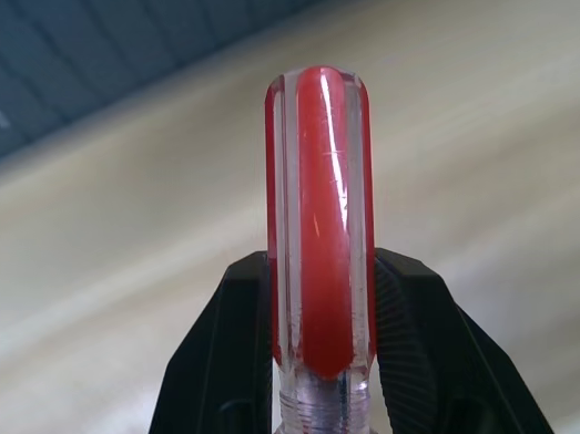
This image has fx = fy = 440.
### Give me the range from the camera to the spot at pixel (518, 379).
Approx. 0.064 meters.

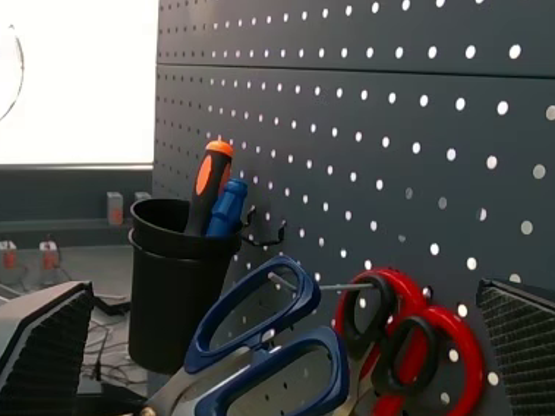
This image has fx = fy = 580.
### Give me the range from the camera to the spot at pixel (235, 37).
Approx. 0.468 meters.

